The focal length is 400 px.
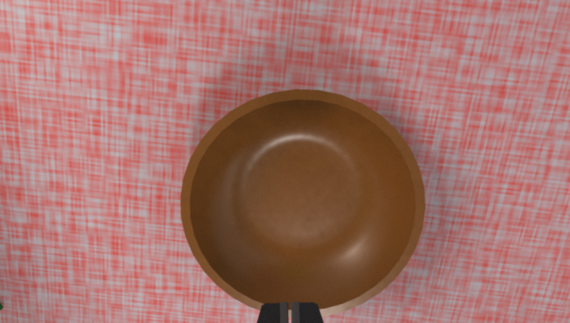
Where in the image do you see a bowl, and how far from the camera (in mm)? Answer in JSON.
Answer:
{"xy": [302, 201], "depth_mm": 143}

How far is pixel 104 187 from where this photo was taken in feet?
0.49

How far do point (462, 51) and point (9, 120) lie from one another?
0.16 meters

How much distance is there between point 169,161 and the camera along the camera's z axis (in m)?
0.14

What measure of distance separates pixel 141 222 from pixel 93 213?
0.02 meters

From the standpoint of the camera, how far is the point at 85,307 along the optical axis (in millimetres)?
162

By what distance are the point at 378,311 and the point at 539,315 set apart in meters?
0.06

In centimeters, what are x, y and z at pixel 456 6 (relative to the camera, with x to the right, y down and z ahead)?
(5.4, -4.9, 12.9)

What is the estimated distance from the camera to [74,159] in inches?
5.73

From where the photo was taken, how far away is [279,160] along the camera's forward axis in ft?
0.46

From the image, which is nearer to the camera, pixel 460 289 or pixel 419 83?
pixel 419 83

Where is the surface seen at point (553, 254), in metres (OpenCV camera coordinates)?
(0.100, 0.034, 0.150)

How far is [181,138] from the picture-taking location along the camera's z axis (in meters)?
0.14

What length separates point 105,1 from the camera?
0.13m

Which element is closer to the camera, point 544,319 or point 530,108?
point 530,108

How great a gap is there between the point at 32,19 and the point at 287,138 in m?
0.09

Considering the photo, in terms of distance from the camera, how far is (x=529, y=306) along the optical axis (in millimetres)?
156
